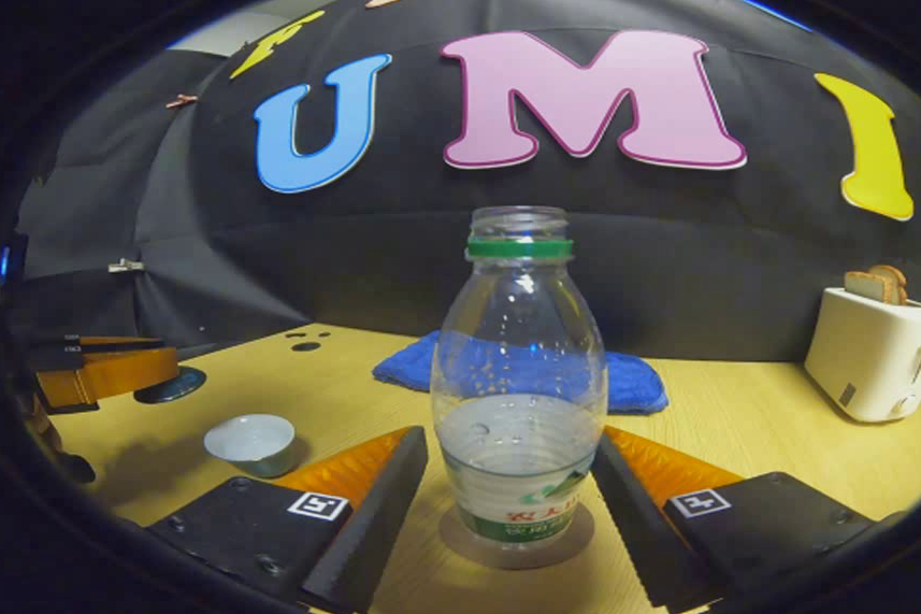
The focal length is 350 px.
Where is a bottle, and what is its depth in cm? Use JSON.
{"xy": [519, 362], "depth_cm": 11.5}
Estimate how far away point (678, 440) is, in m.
0.303
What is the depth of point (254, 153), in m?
0.571
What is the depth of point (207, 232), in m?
0.599
